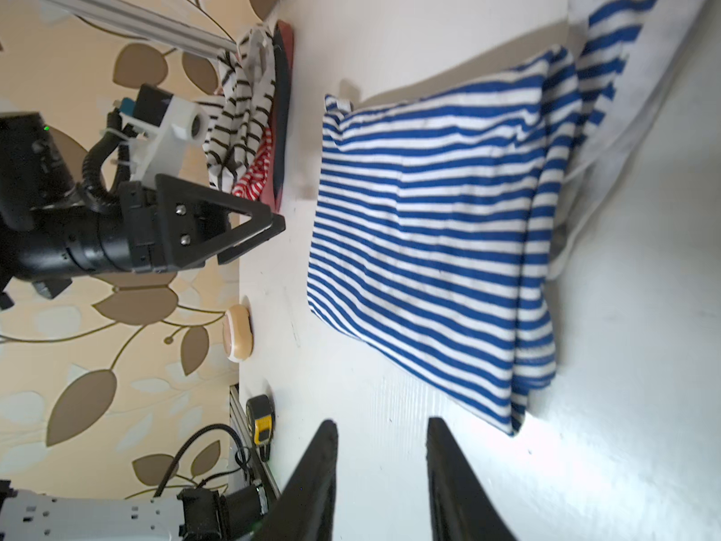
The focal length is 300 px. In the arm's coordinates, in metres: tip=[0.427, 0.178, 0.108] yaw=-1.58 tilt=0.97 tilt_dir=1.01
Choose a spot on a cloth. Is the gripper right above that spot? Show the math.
Cloth: pixel (444, 171)
Where the gripper would land: (517, 374)
Offset right in the image: about -0.043 m
Offset up in the image: about 0.102 m
Image right, in the arm's axes = (cos(yaw), sin(yaw)) = (cos(-1.58), sin(-1.58)) = (-0.009, -1.000)
Image up, in the arm's axes = (-sin(yaw), cos(yaw)) = (1.000, -0.009)
Move = offset right * image right + offset up * image up = -0.043 * (-0.009, -1.000) + 0.102 * (1.000, -0.009) = (0.102, 0.042) m
Target = tip + move = (0.427, 0.178) + (0.102, 0.042) = (0.529, 0.220) m
Distance to move = sqrt(0.102^2 + 0.042^2) = 0.110 m
Lined up (within 0.02 m)? 0.110 >= 0.02, so no
